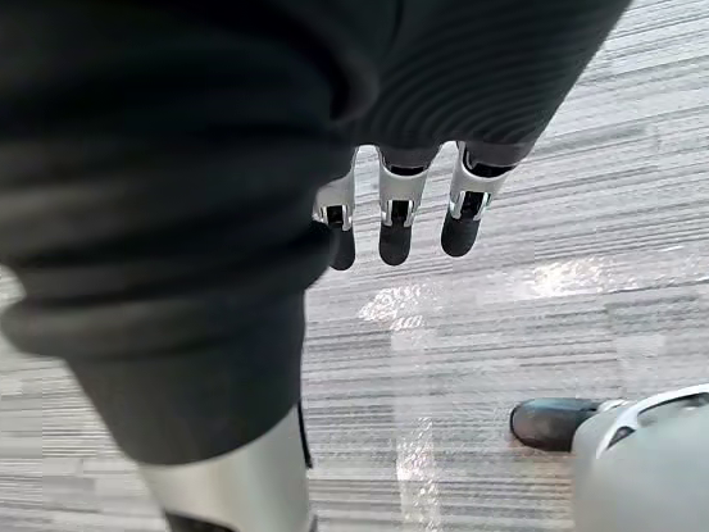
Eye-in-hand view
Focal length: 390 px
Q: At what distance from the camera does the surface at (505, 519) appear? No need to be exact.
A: 19 in
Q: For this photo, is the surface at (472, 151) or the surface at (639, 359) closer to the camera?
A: the surface at (472, 151)
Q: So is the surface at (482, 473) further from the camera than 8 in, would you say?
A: yes
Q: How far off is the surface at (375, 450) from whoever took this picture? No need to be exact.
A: 22 in
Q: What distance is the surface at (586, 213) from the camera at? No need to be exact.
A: 22 in
